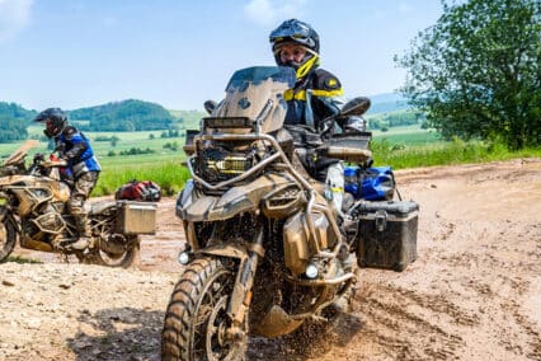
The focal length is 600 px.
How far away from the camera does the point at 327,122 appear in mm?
5165

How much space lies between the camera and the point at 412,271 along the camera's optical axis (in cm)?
774

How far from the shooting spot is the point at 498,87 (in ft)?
91.1

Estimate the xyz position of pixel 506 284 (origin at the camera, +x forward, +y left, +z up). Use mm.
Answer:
(6909, -2656, -1171)

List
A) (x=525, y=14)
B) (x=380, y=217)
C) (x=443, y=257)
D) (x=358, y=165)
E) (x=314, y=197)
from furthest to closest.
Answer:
(x=525, y=14) > (x=443, y=257) > (x=358, y=165) > (x=380, y=217) > (x=314, y=197)

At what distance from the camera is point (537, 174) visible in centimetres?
1556

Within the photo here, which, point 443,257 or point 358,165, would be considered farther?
point 443,257

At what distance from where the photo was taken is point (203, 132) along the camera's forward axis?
4342 mm

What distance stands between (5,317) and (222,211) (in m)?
2.49

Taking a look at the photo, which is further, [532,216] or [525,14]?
[525,14]

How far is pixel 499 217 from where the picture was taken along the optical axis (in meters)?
10.8

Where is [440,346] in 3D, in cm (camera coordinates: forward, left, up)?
(521, -146, -143)

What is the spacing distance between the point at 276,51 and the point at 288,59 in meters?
0.14

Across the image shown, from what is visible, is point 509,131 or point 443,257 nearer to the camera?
point 443,257

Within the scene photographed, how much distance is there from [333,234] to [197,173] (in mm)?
1125

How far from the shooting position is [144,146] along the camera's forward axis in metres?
73.5

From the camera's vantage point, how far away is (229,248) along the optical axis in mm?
3936

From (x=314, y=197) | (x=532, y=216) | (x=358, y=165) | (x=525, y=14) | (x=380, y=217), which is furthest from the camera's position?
(x=525, y=14)

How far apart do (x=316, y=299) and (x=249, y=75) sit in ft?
5.61

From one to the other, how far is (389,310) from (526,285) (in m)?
1.71

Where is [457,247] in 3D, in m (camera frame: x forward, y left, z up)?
(8.91, -2.73, -0.98)

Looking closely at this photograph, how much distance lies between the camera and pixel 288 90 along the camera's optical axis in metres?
4.98

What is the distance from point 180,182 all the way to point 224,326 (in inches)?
588
